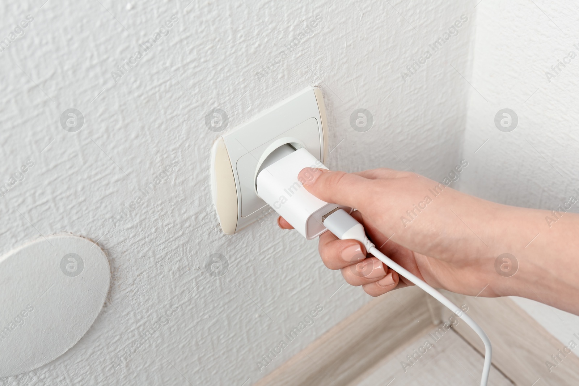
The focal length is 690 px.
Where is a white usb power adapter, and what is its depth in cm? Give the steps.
Location: (293, 190)
Edges: (272, 153), (317, 236)
Apparent size = √((317 - 272)² + (236 - 153)²) = 94 px
Real size ≈ 5.0 cm
Distance from the camera = focal length · real size / apparent size = 690 · 5.0 / 94 = 36.7 cm
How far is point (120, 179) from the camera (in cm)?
33.6
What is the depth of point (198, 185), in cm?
36.4
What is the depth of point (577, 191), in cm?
41.1
